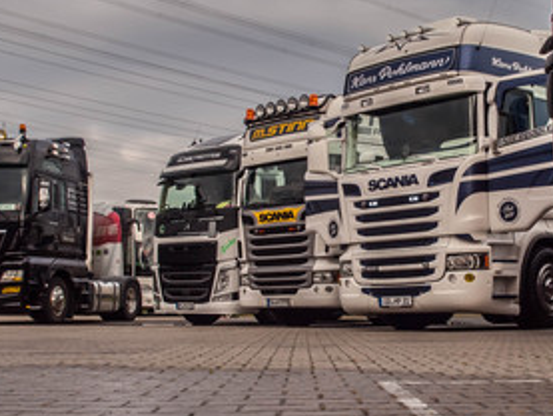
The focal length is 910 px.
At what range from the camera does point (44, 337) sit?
12687 mm

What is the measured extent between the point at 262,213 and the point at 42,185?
5.05 meters

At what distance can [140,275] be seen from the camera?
1021 inches

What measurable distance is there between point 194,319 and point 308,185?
18.0 ft

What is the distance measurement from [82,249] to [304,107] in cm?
693

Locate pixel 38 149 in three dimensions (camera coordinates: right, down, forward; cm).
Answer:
(-459, -115, 1860)

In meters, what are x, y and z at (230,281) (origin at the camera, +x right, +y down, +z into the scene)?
(-0.80, 1.32, 16.66)

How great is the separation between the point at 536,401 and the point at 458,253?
7.42 metres

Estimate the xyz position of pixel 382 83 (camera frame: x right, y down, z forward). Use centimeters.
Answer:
(151, -178, 1289)

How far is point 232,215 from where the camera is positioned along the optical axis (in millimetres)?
16701

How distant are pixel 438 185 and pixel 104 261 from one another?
42.5 feet

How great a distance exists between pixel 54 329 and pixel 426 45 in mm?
8201

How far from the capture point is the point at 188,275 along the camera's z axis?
17.4 m

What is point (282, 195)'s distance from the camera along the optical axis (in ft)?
51.9

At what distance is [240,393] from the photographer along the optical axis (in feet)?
16.3

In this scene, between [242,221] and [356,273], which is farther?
[242,221]

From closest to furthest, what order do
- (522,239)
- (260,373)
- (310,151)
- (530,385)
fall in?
(530,385)
(260,373)
(522,239)
(310,151)

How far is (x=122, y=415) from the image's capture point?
4.16 m

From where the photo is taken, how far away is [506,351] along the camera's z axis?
25.9ft

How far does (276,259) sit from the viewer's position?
15.6 m

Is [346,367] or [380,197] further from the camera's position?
[380,197]

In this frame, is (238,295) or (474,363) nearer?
(474,363)

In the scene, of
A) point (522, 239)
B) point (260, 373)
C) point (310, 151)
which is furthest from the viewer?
point (310, 151)
